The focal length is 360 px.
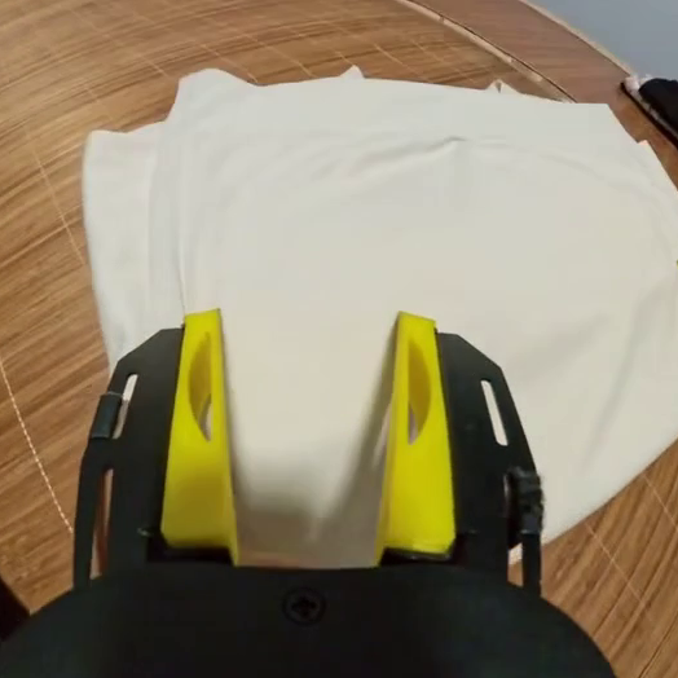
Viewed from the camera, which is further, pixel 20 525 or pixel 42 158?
pixel 42 158

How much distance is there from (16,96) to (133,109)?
0.590ft

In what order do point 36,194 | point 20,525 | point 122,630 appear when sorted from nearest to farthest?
point 122,630, point 20,525, point 36,194

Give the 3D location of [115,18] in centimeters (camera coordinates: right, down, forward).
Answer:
(-31.3, -46.4, 33.6)

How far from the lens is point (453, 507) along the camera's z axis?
7.1cm

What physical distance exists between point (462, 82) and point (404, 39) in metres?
0.117

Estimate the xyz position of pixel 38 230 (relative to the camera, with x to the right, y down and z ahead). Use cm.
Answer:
(-20.4, -7.2, 18.9)

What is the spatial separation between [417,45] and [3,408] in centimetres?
57.8

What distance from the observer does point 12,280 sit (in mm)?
172

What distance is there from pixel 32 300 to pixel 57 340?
0.036 m

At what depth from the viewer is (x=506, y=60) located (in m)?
0.443

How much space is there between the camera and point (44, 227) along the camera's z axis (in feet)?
0.626

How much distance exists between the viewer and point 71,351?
167 mm

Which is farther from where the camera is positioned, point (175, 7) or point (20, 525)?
point (175, 7)

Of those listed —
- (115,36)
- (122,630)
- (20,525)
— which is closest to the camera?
(122,630)

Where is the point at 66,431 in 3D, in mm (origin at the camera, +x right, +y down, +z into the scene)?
(-137, 49, 151)

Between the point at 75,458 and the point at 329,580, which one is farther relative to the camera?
the point at 75,458

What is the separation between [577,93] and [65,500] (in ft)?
2.619

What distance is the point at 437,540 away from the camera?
6.6cm

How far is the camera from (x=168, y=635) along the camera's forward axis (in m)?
0.040

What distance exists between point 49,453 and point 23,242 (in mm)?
146

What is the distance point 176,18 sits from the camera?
0.344m

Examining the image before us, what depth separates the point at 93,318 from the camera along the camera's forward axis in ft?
0.578
